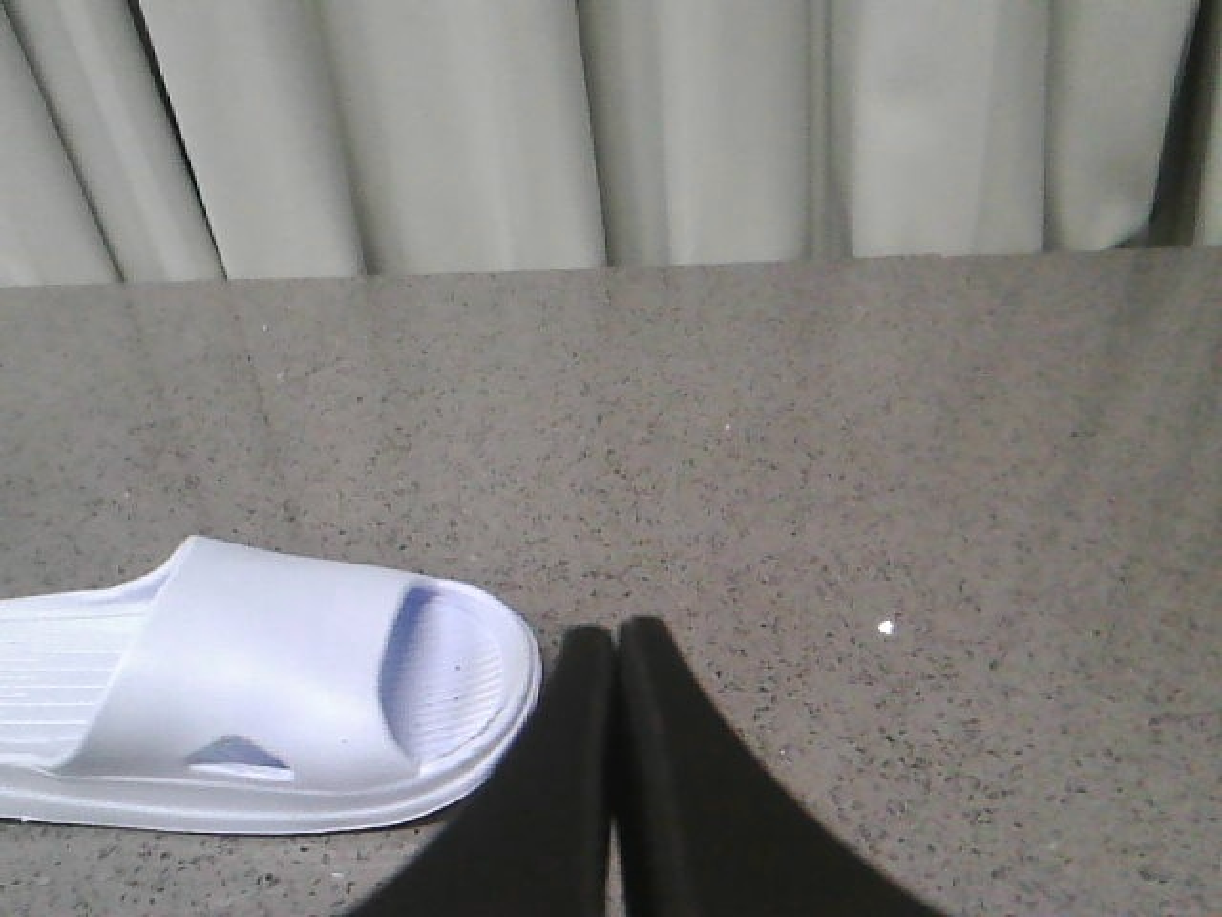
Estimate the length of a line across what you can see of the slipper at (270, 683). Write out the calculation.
True size: about 9.2 cm
Edges: (270, 553), (270, 831)
Apparent size = 831 - 553 = 278 px
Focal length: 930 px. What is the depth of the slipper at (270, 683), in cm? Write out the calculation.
Depth = focal length * true size / apparent size = 930 * 9.2 / 278 = 30.8 cm
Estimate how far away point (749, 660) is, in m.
0.344
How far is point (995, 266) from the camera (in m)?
0.603
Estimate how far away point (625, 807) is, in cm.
9.1
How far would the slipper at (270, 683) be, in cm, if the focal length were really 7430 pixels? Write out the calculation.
Depth = focal length * true size / apparent size = 7430 * 9.2 / 278 = 245.9 cm
